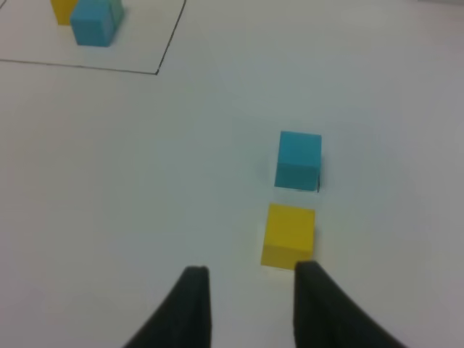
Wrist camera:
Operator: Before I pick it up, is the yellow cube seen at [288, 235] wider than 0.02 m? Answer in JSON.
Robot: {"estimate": true}
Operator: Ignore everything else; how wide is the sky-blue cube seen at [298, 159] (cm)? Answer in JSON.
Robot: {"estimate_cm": 4.0}
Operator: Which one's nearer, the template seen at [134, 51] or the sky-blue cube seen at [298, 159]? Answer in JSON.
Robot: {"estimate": "sky-blue cube"}
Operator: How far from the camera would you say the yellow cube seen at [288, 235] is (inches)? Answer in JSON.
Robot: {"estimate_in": 14.3}
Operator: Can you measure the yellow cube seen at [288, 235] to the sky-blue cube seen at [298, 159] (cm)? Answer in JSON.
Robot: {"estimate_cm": 8.2}
